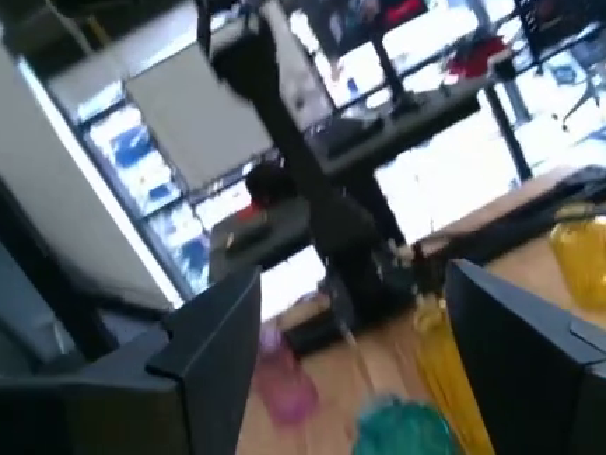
the yellow vase located at (585, 240) left/right of gripper = right
end effector to the yellow vase located at (585, 240) axial = 30.0 centimetres
